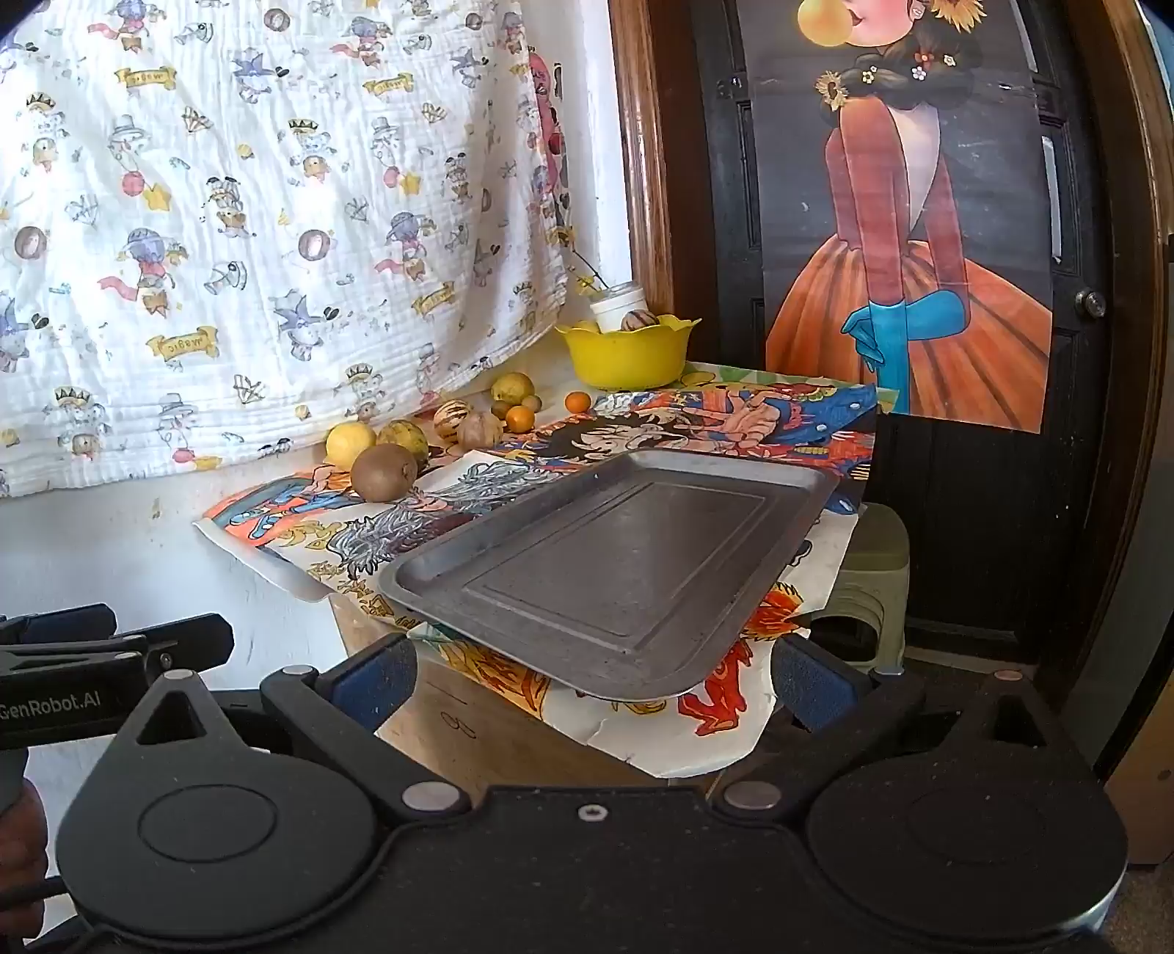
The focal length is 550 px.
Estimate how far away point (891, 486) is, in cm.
101.0
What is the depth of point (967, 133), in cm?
64.9
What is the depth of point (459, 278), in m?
0.627
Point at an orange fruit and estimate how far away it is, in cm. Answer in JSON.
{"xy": [519, 419], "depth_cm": 62.8}
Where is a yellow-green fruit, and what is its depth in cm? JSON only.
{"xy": [401, 432], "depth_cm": 50.7}
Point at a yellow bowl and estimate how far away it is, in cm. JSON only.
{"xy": [642, 359], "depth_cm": 74.8}
